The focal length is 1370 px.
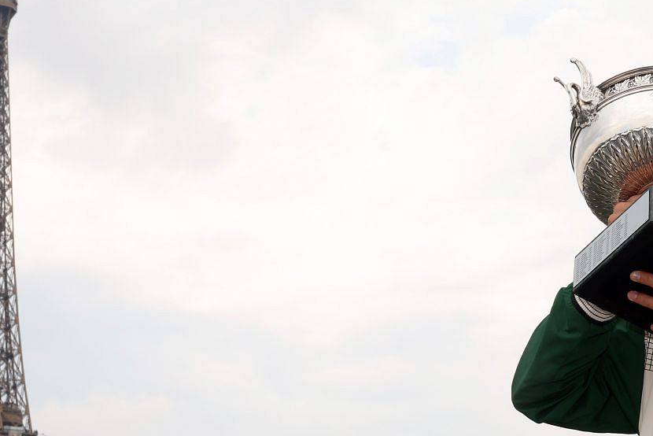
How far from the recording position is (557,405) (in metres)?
3.51

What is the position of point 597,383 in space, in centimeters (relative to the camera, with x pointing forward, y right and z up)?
(355, 71, -43)

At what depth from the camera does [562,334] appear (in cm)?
335

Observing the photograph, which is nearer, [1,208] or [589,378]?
[589,378]

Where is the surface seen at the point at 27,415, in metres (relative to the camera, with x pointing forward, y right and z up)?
(61.69, -13.23, -8.81)

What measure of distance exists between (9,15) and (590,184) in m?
72.0

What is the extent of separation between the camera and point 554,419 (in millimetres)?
3537

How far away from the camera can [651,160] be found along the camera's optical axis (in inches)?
134

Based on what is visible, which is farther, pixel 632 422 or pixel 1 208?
pixel 1 208

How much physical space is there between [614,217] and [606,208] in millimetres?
365

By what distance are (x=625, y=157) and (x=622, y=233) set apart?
37 cm

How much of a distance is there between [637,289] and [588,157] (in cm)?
42

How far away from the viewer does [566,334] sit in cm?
335

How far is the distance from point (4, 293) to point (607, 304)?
63544 millimetres

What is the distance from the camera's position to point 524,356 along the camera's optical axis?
348 centimetres

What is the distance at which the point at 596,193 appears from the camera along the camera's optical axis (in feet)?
11.8

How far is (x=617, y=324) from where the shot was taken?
11.6ft

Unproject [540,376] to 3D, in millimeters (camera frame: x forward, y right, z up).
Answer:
(3420, 540, -399)

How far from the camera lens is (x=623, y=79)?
3.53 m

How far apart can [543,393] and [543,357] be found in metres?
0.12
